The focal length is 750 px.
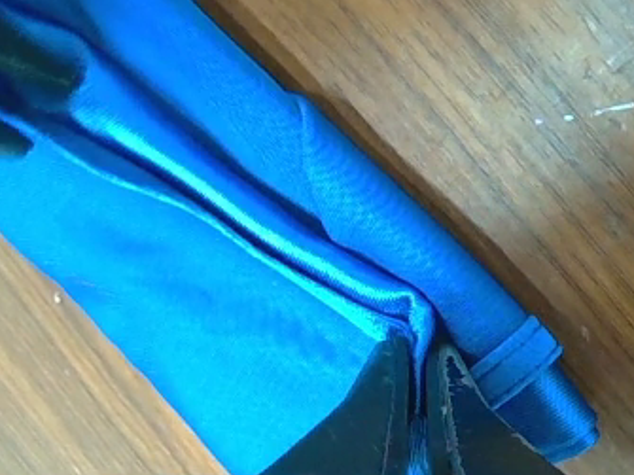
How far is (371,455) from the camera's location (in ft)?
0.287

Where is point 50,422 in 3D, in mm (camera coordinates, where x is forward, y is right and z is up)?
(282, -95, -67)

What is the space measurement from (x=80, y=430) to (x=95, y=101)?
14.7cm

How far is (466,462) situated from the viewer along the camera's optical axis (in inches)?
3.26

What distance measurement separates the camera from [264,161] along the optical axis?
15.1cm

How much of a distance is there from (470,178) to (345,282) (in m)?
0.032

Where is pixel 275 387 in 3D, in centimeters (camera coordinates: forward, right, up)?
(17.1, -0.9, -3.4)

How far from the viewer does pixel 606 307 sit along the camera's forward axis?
0.412 ft

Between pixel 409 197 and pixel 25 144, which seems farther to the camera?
pixel 25 144

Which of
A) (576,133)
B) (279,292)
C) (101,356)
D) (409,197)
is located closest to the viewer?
(576,133)

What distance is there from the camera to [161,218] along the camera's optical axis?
172 mm

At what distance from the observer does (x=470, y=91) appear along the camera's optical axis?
0.417 feet

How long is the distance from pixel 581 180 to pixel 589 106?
13mm

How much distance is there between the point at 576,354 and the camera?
0.436 ft

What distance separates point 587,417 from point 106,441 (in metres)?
0.180

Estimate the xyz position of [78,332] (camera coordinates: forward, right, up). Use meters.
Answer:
(0.243, -0.073, -0.030)

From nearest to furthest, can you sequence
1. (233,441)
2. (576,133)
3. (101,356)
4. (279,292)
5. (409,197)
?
1. (576,133)
2. (409,197)
3. (279,292)
4. (233,441)
5. (101,356)

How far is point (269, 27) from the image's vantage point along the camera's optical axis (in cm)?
14.9

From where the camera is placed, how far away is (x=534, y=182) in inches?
4.95

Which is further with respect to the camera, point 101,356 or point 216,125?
point 101,356

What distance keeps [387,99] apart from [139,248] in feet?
0.241
